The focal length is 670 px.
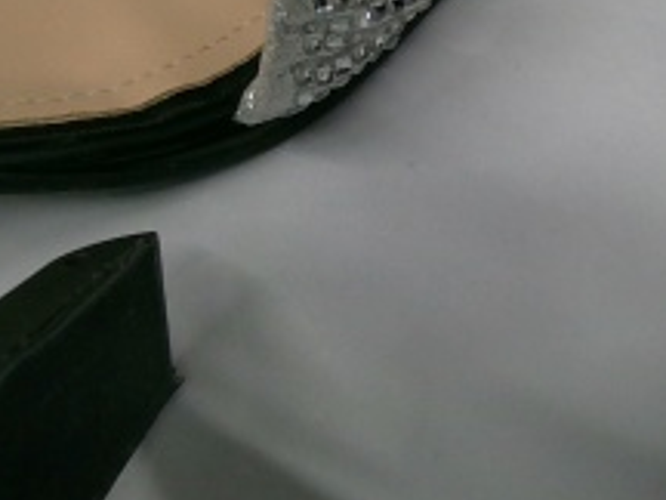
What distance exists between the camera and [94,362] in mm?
71

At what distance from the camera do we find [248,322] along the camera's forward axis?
103mm

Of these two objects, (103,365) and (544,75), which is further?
(544,75)

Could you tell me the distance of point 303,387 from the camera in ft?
0.32

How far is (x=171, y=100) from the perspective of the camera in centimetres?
10.1

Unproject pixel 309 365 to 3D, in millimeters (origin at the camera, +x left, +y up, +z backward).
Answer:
(3, -17, -99)

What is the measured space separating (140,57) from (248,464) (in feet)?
0.20

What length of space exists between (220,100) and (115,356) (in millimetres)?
43

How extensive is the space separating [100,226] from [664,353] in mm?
88

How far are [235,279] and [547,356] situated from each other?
48mm

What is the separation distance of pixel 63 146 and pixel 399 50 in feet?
0.18

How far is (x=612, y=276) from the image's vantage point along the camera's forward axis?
97 mm

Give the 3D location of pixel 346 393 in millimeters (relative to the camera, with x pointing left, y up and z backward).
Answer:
(-2, -20, -97)

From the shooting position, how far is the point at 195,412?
99 millimetres

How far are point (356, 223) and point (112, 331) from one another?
4.4 centimetres

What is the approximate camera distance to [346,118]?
0.11 m

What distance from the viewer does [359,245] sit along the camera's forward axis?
0.344 ft

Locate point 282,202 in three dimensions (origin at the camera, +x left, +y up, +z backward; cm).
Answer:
(0.8, 0.8, -10.9)

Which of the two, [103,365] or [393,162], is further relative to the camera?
[393,162]

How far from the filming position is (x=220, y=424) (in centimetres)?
9.8
